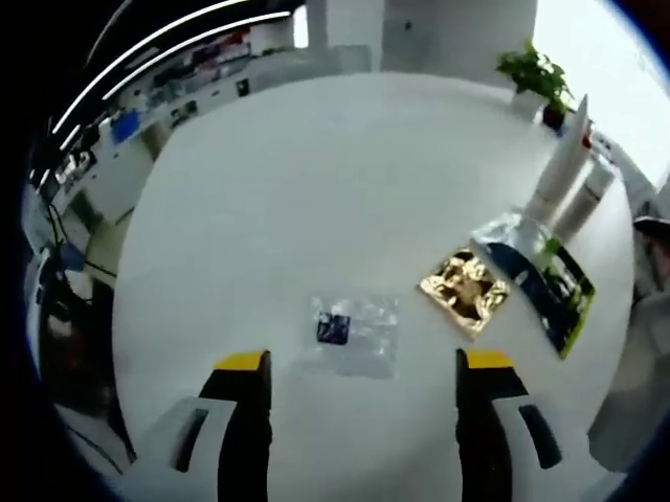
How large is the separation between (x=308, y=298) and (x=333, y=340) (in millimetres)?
38

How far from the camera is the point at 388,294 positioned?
0.17 m

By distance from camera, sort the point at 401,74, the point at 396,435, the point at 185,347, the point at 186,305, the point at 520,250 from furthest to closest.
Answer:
the point at 401,74, the point at 520,250, the point at 186,305, the point at 185,347, the point at 396,435

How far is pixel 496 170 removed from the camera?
10.58 inches

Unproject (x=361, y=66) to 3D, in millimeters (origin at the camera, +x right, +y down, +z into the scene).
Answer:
(42, -1540, 1299)

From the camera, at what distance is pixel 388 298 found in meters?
0.16

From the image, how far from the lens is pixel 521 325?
143 mm

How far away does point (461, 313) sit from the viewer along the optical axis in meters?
0.15

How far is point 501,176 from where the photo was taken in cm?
26.2

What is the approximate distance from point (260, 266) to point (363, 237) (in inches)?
3.72

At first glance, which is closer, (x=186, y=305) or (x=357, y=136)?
(x=186, y=305)

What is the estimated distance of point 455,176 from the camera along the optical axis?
0.831ft

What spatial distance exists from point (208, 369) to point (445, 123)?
517 millimetres

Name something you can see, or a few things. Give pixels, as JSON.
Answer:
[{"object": "clear sachet", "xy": [351, 333]}]

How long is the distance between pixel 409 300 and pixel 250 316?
0.12 m

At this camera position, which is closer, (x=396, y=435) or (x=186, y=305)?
(x=396, y=435)

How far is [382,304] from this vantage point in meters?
0.16

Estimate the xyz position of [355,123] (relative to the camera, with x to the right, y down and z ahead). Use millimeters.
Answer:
(-2, -236, 343)
